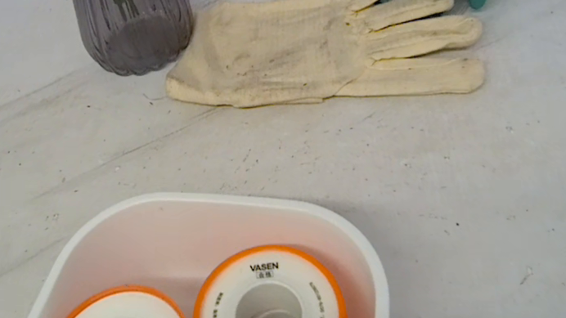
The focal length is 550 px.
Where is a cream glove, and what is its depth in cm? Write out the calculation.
Location: (301, 50)
Opposite edges: (190, 41), (480, 23)
Span in the image = sqrt((480 - 190)^2 + (41 - 23)^2) = 291 px
Actual span ≈ 23.7 cm
Distance from the camera = focal length * actual span / span in the image = 550 * 23.7 / 291 = 44.8 cm
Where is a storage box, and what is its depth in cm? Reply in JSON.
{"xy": [159, 240], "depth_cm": 31.7}
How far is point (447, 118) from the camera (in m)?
0.387
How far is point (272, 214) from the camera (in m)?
0.286
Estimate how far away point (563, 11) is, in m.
0.440
